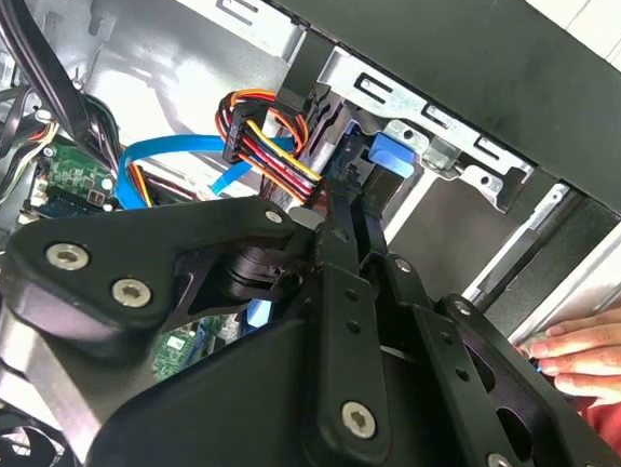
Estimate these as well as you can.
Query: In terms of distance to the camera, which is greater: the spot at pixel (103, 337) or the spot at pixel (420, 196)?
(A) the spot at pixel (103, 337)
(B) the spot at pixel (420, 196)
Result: (B) the spot at pixel (420, 196)
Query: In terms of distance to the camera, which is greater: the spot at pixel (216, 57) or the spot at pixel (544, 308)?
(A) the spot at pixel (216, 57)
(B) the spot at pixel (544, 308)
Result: (B) the spot at pixel (544, 308)
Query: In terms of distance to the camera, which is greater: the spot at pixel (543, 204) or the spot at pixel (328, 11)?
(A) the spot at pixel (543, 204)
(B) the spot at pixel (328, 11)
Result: (A) the spot at pixel (543, 204)
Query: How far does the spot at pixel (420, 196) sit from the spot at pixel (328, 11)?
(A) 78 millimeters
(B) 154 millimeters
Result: (A) 78 millimeters
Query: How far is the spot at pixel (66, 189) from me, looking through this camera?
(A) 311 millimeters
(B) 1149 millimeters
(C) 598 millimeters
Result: (A) 311 millimeters
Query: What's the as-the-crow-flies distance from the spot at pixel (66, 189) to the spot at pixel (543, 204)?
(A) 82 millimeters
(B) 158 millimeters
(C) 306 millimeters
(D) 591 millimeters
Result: (C) 306 millimeters
